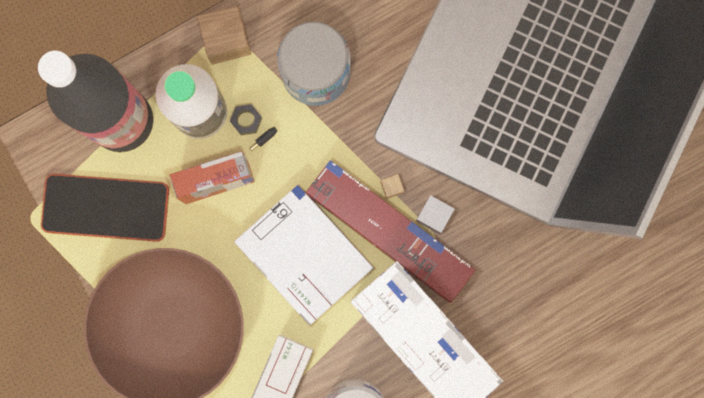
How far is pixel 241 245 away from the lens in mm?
1286

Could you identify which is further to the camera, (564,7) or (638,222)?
(564,7)

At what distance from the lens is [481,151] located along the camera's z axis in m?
1.312

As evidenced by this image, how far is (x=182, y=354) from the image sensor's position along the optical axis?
51.10 inches

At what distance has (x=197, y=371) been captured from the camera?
1.288 m

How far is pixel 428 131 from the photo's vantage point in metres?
1.314

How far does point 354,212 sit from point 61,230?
0.337 metres

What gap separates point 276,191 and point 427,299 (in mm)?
291

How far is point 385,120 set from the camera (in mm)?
1315

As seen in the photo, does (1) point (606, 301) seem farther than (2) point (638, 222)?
Yes

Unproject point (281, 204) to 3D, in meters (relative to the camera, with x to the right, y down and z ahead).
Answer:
(-0.080, 0.006, 1.290)

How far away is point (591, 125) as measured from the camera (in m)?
1.316

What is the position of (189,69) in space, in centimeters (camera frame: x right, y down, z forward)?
(-17.2, -13.8, 120.7)

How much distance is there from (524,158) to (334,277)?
0.849 feet

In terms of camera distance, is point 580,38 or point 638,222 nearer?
point 638,222

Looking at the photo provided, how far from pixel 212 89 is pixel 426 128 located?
258 mm

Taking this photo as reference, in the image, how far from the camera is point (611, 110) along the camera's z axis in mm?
1289
